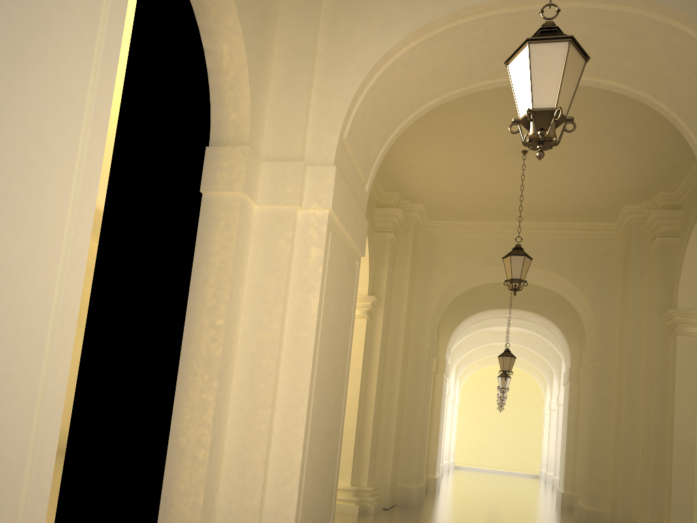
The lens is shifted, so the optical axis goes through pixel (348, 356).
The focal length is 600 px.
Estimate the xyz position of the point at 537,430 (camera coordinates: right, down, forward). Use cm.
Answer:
(1211, 470, 3823)

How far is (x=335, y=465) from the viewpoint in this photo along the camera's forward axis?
6.43m

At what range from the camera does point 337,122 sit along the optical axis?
568 centimetres

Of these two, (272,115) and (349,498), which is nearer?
(272,115)

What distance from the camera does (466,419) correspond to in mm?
39393

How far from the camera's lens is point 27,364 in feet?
7.07

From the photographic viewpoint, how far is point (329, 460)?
6.20 meters

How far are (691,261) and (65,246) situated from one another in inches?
424

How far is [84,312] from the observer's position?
1885 centimetres

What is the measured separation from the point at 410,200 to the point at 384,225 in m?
0.88

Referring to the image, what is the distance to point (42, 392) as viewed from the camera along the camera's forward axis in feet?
7.43

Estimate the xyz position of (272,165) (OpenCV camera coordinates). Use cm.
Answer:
(-72, -181, 563)

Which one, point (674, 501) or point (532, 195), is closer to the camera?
point (674, 501)

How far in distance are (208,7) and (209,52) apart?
36cm

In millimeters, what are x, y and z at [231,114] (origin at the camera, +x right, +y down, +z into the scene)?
(-1076, -2216, 5462)

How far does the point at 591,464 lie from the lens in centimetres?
1258

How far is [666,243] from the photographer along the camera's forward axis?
11.2 metres

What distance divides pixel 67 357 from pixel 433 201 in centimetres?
1135

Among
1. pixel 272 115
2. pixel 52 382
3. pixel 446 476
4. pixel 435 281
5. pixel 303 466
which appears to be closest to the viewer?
pixel 52 382

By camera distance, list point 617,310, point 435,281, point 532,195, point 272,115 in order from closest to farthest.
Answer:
point 272,115 < point 532,195 < point 617,310 < point 435,281

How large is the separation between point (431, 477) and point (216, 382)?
13481mm

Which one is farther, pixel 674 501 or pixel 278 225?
pixel 674 501

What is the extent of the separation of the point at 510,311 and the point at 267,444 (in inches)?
561
